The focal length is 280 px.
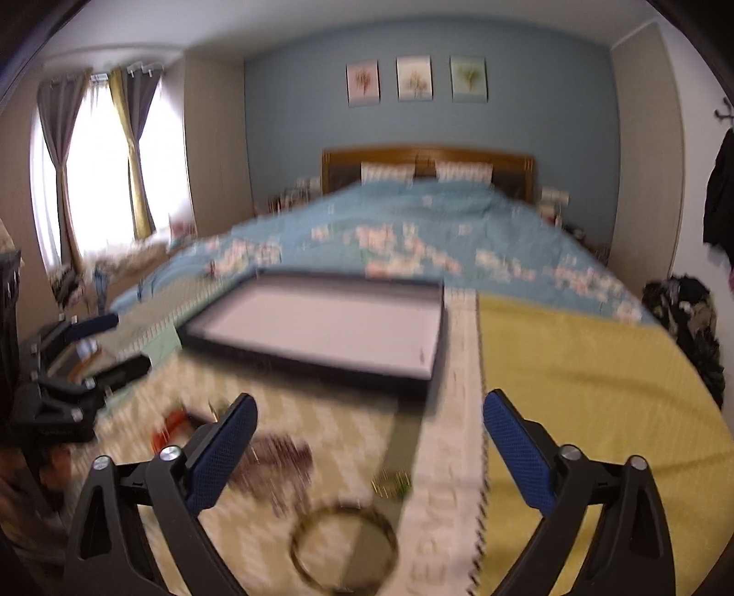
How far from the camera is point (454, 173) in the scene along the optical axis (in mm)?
1827

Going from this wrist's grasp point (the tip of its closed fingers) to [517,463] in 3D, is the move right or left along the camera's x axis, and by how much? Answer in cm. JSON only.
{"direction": "right", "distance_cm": 4.8}

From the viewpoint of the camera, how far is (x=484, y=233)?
107.5 centimetres

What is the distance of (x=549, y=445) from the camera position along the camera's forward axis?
0.066 meters

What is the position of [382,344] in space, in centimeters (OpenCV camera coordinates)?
(1.5, 2.9, 29.9)

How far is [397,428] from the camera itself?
0.675 ft

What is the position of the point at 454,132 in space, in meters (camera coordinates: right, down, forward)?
(0.699, -1.505, 1.856)

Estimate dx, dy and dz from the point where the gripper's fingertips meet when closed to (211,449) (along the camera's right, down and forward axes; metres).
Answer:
(-0.049, 0.004, -0.060)

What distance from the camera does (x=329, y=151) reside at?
2219 mm

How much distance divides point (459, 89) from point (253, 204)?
2.402m

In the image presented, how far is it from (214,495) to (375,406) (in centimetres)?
17.3

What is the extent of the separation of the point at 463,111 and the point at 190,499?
99.81 inches

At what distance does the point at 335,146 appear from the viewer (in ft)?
7.297

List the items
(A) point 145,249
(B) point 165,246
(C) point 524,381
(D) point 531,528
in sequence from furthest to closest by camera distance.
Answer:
(B) point 165,246, (A) point 145,249, (C) point 524,381, (D) point 531,528

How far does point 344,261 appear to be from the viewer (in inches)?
26.09

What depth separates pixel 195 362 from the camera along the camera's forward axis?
27.8 centimetres

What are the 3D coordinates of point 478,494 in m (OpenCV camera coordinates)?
(0.072, 0.116, 0.148)

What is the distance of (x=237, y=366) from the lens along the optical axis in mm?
276

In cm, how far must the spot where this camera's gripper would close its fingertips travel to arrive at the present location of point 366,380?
10.2

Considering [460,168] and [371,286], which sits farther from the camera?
[460,168]

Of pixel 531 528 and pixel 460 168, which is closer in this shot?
pixel 531 528

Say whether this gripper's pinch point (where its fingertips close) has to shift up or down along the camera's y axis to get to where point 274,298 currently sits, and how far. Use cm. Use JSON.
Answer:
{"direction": "up", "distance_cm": 6.5}

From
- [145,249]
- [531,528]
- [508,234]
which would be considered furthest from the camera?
[145,249]

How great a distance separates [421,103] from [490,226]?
1499mm

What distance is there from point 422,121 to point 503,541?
2.524m

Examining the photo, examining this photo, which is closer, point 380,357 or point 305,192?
point 380,357

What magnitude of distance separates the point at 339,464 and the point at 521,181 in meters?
2.318
